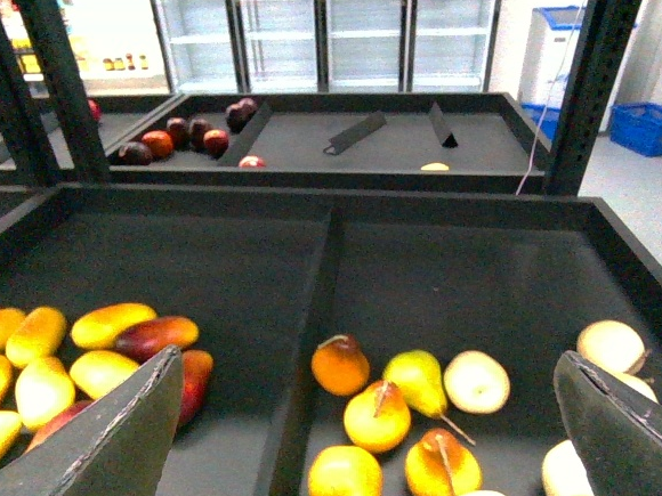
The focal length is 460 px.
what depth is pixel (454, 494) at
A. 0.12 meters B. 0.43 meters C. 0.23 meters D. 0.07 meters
B.
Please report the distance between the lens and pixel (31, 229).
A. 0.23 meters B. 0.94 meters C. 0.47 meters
B.
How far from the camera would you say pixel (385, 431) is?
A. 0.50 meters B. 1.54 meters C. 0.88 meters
A.
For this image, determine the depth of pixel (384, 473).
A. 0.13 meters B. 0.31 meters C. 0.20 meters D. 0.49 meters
D.
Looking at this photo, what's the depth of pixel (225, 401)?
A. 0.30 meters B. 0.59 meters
B.
